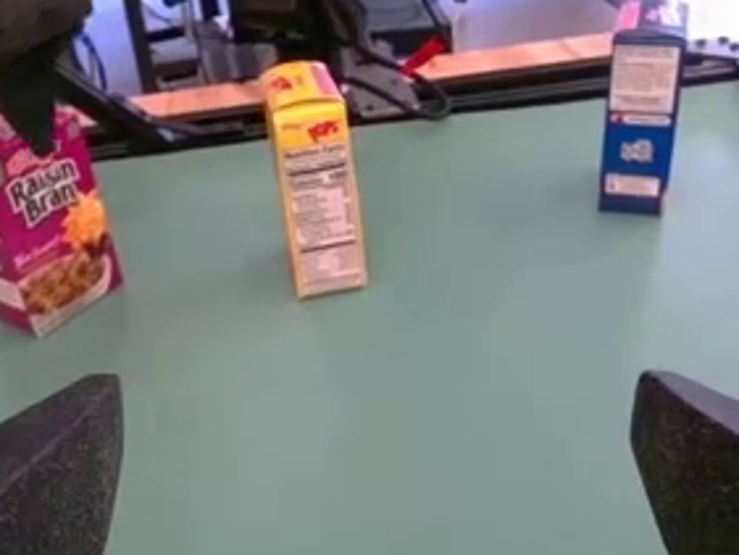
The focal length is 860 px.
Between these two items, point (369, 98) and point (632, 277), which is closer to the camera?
point (632, 277)

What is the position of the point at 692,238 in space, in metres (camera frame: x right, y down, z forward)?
(0.207, -0.025, 0.561)

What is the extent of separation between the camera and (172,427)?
0.444 m

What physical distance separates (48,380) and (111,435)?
0.417 m

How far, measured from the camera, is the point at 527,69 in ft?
2.606

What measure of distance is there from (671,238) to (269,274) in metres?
0.262

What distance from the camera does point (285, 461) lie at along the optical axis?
16.41 inches

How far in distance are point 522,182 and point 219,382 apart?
29.2 cm

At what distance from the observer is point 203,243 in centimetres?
60.4

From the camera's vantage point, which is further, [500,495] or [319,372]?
[319,372]

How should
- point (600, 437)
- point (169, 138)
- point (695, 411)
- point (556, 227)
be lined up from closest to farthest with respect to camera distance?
point (695, 411) → point (600, 437) → point (556, 227) → point (169, 138)

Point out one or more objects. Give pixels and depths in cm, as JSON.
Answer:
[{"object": "mat", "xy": [193, 437], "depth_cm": 43.5}]

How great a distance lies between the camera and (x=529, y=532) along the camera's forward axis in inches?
14.86

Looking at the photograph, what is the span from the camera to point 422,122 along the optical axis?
75.6 cm

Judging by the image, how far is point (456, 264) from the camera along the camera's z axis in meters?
0.555

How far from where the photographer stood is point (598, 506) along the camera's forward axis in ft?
1.269

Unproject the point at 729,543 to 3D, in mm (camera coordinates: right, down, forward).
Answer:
(36, 27, 89)

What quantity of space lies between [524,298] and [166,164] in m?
0.356
